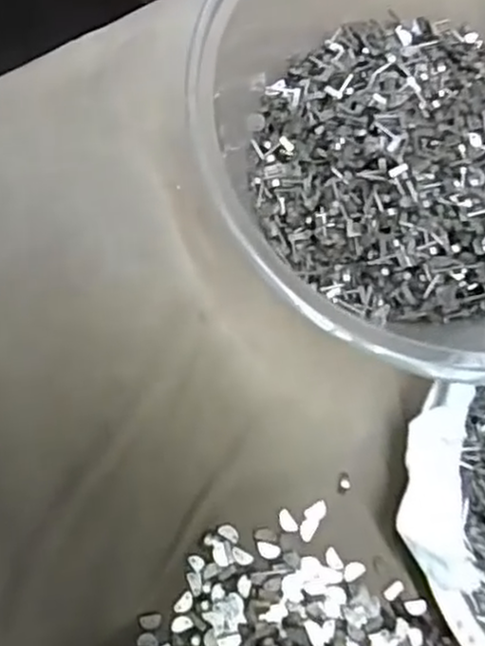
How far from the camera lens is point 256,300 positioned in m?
0.240

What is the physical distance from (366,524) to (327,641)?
3.4 centimetres

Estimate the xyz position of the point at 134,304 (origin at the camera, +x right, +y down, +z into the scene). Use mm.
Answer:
(-36, -7, 236)

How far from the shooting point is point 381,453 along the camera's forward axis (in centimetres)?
24.1

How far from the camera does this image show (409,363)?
174mm

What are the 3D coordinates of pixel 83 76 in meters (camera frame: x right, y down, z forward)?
(-0.060, -0.094, 0.254)

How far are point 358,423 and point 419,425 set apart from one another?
2.6cm

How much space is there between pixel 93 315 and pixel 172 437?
46 mm

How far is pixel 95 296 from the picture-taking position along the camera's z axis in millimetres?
235

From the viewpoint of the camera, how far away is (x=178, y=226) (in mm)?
239

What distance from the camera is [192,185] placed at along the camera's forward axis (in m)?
0.243

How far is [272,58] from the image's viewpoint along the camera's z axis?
24.0cm

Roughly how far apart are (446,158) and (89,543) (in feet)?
0.530

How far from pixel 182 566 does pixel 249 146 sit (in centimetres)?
13.5

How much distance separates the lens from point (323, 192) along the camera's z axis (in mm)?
236

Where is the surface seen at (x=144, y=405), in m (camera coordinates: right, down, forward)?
(-0.032, 0.025, 0.236)

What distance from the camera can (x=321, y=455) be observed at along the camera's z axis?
0.786 feet

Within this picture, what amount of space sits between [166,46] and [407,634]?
206 mm
